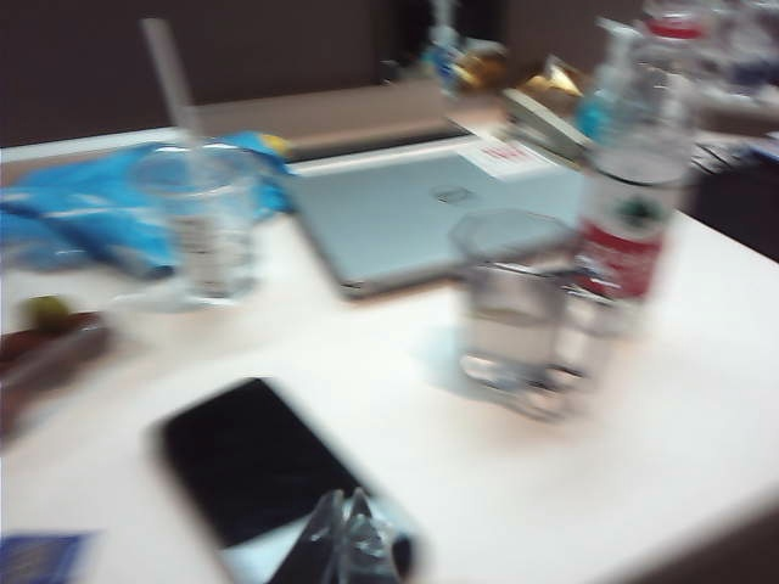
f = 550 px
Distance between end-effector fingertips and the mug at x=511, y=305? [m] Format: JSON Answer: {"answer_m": 0.248}
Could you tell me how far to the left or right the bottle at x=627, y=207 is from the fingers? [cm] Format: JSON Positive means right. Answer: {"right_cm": 15.7}
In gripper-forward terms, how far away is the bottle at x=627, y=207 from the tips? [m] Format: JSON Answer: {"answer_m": 0.285}
